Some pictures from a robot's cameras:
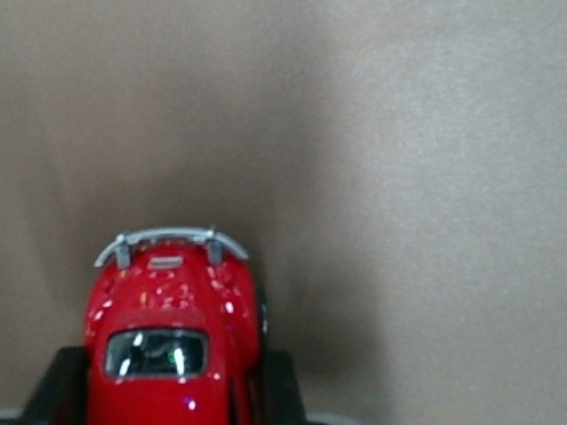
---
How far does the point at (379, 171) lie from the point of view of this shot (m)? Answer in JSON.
{"answer_m": 0.162}
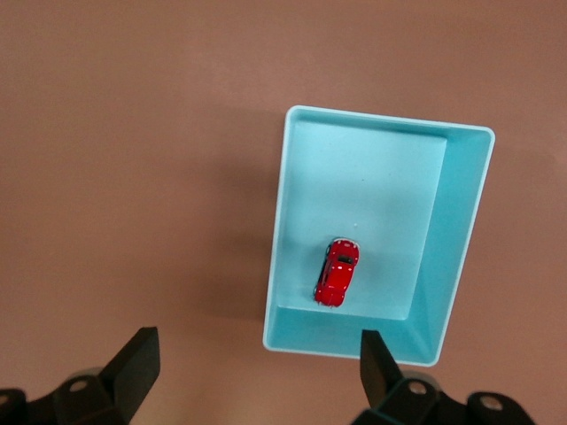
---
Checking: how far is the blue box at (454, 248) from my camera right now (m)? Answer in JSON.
{"answer_m": 0.439}
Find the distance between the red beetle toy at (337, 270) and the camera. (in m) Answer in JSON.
{"answer_m": 0.482}
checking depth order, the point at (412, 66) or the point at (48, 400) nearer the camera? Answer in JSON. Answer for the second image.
{"answer": "point at (48, 400)"}
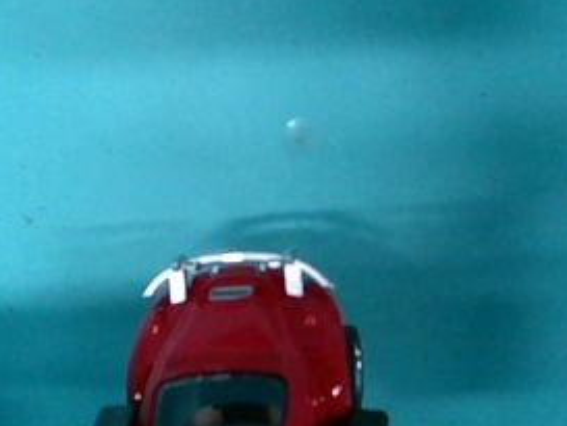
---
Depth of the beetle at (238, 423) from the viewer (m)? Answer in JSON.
{"answer_m": 0.148}
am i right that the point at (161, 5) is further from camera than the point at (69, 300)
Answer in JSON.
{"answer": false}
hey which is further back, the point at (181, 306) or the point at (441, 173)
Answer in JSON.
{"answer": "point at (441, 173)"}
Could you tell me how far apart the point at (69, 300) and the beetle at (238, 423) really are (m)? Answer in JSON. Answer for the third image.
{"answer_m": 0.083}
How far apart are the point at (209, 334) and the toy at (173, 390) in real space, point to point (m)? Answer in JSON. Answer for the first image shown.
{"answer_m": 0.014}
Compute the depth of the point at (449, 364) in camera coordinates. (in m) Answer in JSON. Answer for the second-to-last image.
{"answer_m": 0.572}
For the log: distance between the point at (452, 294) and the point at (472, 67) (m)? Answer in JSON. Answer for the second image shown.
{"answer_m": 0.305}
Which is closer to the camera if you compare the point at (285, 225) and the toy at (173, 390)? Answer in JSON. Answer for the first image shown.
{"answer": "toy at (173, 390)"}
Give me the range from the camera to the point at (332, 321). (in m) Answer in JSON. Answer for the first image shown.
{"answer_m": 0.169}
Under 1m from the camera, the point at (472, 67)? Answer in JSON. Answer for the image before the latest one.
{"answer": true}
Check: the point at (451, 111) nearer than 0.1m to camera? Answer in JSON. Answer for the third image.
{"answer": false}
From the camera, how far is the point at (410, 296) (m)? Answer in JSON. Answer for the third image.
{"answer_m": 0.211}
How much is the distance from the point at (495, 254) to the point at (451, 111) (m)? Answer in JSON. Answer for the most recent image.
{"answer_m": 0.040}
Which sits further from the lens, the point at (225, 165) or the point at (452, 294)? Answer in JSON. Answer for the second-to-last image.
{"answer": "point at (225, 165)"}
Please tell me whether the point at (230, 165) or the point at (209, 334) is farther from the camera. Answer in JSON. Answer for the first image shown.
{"answer": "point at (230, 165)"}
